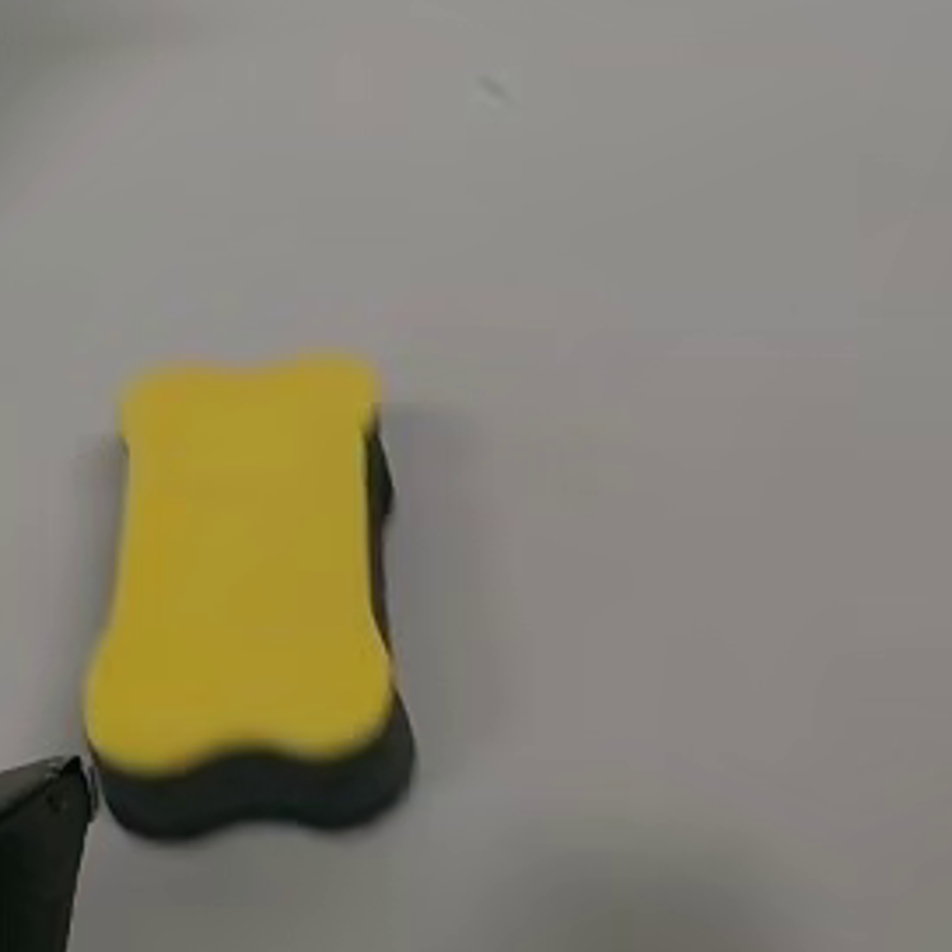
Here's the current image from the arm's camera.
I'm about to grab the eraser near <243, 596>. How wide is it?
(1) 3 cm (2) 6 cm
(1) 3 cm
